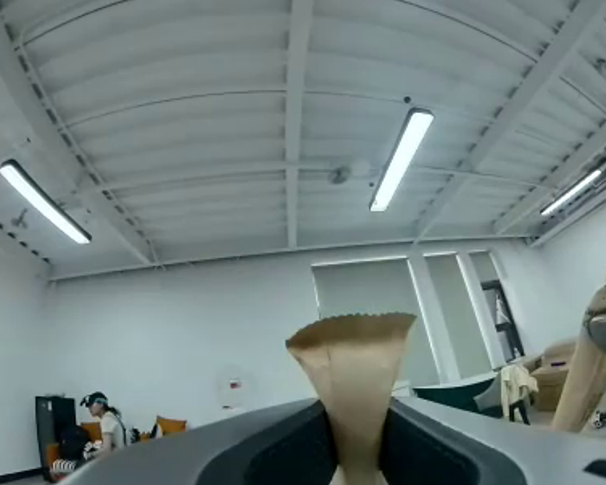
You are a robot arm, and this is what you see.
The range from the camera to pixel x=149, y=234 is 2.93 m.
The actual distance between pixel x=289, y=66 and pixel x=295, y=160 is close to 0.76 m.
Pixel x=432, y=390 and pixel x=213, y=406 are 2.49 m apart.
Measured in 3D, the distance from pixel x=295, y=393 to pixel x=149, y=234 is 2.61 m.
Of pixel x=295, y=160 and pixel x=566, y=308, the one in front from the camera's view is pixel x=295, y=160.
